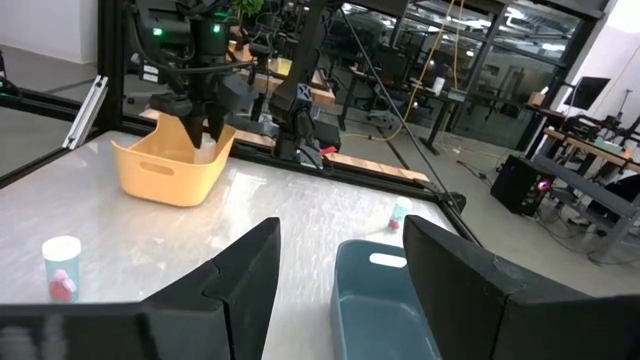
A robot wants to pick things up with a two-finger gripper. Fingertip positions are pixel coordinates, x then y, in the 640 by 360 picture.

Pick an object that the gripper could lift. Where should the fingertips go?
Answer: [[28, 278], [95, 266]]

